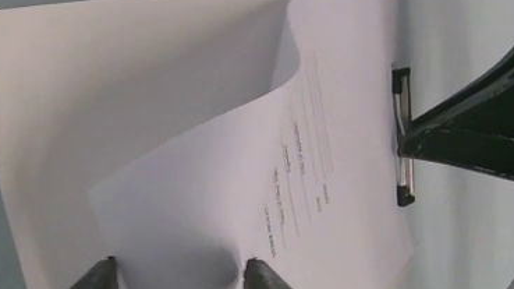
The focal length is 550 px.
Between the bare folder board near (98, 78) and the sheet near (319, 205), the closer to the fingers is the bare folder board.
